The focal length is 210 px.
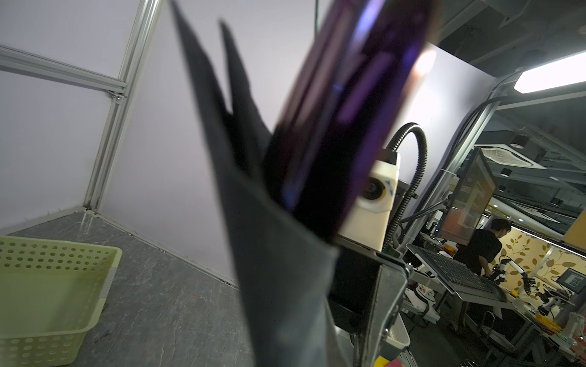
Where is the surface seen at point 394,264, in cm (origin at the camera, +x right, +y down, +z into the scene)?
(8.4, 6.7, 17.7)

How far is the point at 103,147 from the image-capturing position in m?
0.675

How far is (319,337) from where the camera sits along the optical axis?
0.212 feet

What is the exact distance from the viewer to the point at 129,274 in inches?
21.87

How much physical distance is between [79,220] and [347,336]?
2.678 ft

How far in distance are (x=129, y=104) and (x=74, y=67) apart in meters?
0.158

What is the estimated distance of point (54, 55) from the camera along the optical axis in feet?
1.551

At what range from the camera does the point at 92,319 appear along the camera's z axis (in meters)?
0.364

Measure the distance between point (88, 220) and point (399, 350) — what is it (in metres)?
1.093

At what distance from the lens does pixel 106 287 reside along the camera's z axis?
41.9 cm

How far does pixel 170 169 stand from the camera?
70.4cm

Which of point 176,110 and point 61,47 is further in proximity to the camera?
point 176,110

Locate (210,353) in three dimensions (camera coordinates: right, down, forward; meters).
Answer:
(-0.204, 0.380, 0.484)

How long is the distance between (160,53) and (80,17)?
17.6 cm

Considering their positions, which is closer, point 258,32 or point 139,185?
point 258,32

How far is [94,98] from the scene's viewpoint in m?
0.592

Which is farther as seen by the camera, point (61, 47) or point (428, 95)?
point (428, 95)

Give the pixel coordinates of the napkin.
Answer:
(278,269)
